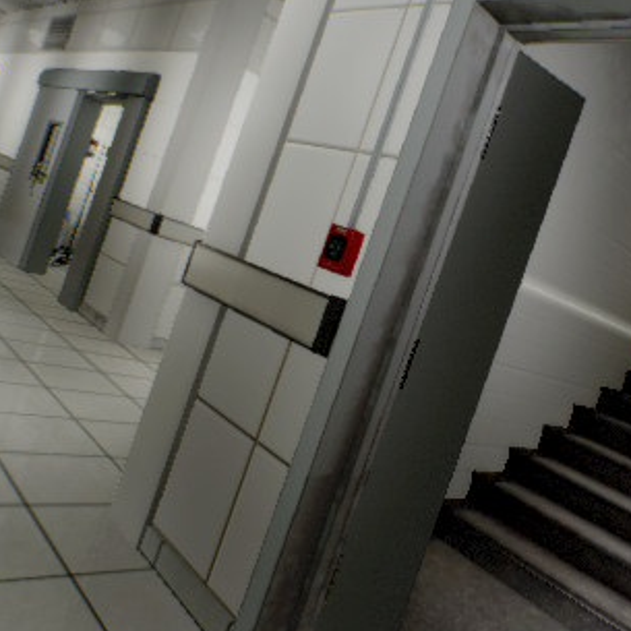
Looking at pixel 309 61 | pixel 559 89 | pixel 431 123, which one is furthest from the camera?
pixel 309 61

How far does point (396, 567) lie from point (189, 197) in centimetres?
434

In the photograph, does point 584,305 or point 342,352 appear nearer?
point 342,352

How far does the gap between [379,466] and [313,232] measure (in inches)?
31.6

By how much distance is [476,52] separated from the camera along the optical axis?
1911 millimetres

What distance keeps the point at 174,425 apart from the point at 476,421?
1884 millimetres

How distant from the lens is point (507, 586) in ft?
10.6

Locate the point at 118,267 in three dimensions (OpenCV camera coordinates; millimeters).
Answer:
(-1691, -433, 6305)

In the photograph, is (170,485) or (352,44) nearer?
(352,44)

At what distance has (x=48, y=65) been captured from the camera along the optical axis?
9.30 m

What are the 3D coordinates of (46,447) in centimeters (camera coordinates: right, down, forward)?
(-120, 61, 332)

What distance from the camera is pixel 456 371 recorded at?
221 cm

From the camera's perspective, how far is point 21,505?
2.71 metres

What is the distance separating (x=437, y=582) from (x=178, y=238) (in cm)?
390

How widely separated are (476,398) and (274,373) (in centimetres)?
71

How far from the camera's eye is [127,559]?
99.4 inches

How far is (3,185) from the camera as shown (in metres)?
9.58

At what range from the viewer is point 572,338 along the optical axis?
163 inches

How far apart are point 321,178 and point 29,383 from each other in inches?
105

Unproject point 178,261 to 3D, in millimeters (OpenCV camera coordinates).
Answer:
(-1136, -477, 6072)

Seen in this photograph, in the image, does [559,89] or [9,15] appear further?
[9,15]

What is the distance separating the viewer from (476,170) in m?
2.06

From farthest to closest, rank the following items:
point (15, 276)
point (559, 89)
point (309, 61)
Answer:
point (15, 276) > point (309, 61) > point (559, 89)
